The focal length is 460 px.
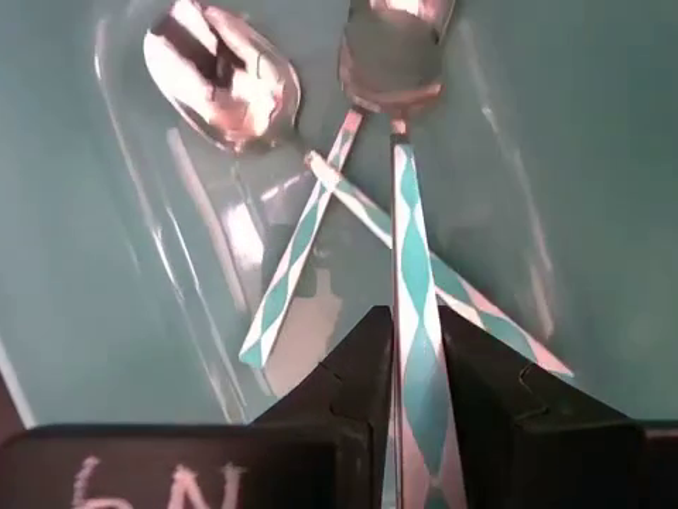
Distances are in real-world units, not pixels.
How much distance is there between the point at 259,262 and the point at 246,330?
0.093 feet

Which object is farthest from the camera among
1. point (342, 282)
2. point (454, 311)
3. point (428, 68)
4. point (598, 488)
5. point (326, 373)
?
point (342, 282)

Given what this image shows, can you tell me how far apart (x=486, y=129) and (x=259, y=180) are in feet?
0.298

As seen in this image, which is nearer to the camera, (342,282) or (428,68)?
(428,68)

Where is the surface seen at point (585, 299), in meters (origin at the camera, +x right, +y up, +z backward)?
(0.091, -0.016, -0.162)

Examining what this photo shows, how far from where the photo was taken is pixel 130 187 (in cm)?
18.8

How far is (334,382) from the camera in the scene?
68 millimetres

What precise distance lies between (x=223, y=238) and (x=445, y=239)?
8.8 cm

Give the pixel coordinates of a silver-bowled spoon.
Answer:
(396,85)

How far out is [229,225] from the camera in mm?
187

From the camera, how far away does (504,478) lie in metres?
0.062

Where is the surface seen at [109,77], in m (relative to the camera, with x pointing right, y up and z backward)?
(-0.088, 0.068, -0.183)

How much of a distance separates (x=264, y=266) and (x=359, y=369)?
0.120 m

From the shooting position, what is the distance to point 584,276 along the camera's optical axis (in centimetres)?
16.0

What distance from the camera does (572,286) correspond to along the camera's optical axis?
167 millimetres

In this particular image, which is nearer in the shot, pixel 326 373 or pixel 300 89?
pixel 326 373

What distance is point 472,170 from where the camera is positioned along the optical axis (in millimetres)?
176

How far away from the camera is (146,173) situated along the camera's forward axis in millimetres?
187
